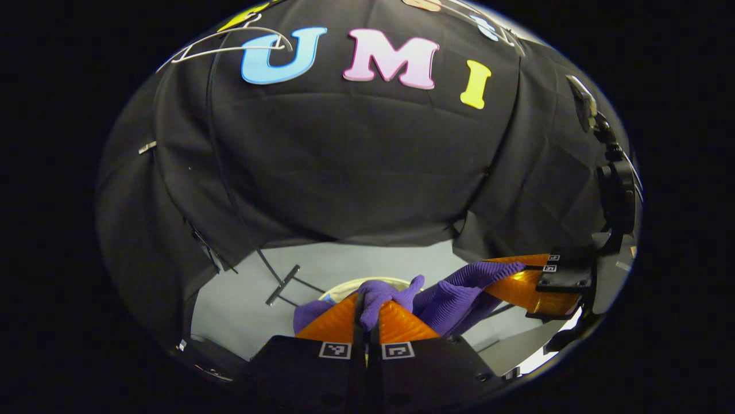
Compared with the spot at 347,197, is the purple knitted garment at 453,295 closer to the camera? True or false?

True.

